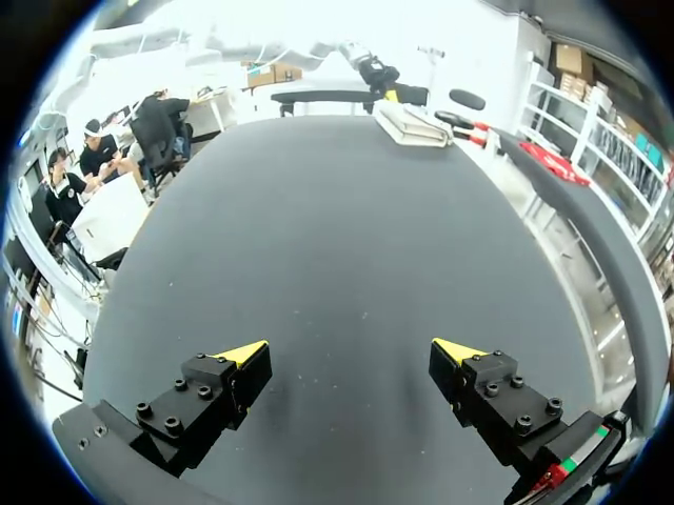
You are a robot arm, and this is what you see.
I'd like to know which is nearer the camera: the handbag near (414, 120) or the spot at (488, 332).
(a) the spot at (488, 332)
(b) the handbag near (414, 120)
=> a
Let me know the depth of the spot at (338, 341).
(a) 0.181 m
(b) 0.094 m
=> a
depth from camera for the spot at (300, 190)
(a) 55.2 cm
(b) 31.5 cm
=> b
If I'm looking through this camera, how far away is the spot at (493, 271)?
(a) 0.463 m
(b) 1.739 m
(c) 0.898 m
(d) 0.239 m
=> d
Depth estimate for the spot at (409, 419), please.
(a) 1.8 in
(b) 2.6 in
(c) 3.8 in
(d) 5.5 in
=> d
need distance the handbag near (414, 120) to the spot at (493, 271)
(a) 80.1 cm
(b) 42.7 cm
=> b
